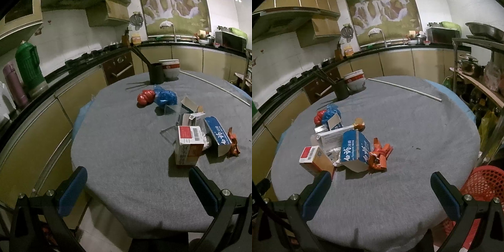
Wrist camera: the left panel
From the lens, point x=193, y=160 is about 0.203 m away.
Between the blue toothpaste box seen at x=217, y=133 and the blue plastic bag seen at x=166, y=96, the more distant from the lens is the blue plastic bag.
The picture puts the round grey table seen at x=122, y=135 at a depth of 0.339 m.
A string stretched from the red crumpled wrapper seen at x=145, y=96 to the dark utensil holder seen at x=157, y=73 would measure 0.207 m.
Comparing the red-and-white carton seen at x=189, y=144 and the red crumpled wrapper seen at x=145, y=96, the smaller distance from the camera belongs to the red-and-white carton.
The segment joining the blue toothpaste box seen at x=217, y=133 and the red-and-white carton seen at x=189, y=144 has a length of 0.098 m.
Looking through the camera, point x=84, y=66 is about 0.607 m away.
